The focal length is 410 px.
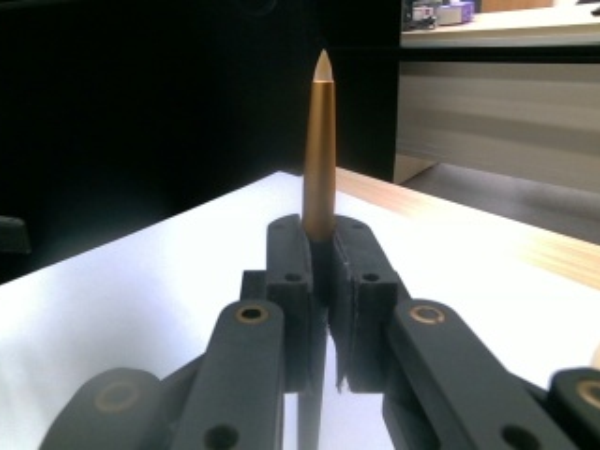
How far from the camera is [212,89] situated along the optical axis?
1.074 meters

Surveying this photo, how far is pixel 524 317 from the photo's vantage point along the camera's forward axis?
1.074 ft

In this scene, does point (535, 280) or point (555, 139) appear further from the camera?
point (555, 139)

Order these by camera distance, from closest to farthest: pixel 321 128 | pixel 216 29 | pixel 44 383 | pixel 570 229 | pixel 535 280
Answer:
pixel 321 128, pixel 44 383, pixel 535 280, pixel 216 29, pixel 570 229

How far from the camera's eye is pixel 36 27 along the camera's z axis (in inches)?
30.54

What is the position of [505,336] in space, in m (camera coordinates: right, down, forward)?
(0.154, 0.084, 0.313)

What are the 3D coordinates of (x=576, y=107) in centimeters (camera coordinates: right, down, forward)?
(83.4, -35.4, 126.4)

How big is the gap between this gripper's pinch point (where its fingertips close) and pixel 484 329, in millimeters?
261

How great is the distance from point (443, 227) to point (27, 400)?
17.58 inches

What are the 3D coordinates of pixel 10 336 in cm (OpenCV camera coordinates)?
(-27.8, 10.7, 37.5)

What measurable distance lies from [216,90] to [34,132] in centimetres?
45.8

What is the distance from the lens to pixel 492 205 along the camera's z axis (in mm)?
1778

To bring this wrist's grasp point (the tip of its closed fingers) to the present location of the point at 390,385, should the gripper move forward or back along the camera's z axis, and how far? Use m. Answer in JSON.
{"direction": "back", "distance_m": 0.034}

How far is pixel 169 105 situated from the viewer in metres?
0.996

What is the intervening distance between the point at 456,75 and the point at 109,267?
1.420 m

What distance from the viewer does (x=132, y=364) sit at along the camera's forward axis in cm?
32.7

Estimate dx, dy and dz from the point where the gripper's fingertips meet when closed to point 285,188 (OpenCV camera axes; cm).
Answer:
(-2.4, -5.9, 48.0)

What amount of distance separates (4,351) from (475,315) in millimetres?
414

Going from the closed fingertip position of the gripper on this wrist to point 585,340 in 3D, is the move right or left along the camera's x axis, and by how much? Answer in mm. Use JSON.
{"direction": "right", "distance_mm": 203}

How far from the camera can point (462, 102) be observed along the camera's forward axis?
1.514 m

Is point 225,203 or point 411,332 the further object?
point 225,203

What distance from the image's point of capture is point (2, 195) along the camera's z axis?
790 millimetres

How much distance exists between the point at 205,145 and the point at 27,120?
0.423m

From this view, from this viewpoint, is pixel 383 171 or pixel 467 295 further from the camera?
pixel 383 171

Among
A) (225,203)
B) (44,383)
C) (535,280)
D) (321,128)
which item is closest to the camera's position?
(321,128)

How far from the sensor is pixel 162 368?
0.319 m

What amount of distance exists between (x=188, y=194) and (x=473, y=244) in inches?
32.50
